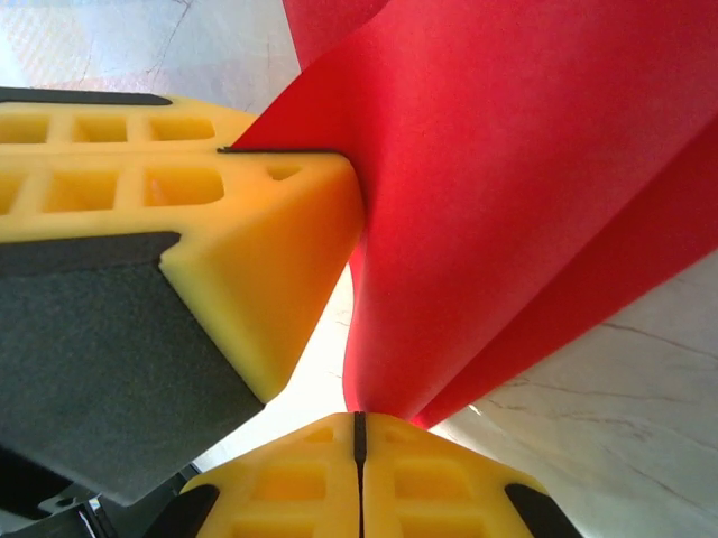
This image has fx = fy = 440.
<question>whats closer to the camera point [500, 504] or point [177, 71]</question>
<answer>point [500, 504]</answer>
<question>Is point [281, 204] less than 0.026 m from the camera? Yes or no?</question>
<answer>no</answer>
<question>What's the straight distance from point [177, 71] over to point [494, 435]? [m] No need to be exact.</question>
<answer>approx. 0.12 m</answer>
